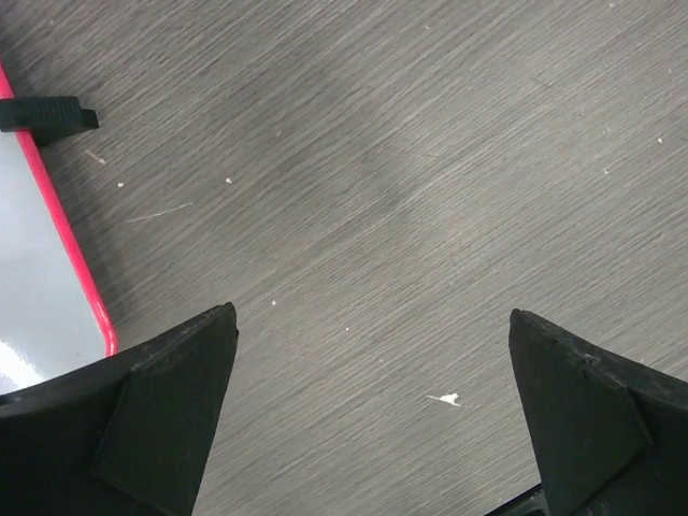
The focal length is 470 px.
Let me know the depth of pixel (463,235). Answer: 26.3 centimetres
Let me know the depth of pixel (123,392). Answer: 8.7 centimetres
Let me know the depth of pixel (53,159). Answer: 24.7 centimetres
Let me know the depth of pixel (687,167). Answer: 25.3 centimetres
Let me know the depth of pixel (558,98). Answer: 24.1 centimetres
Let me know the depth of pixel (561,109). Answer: 24.3 centimetres
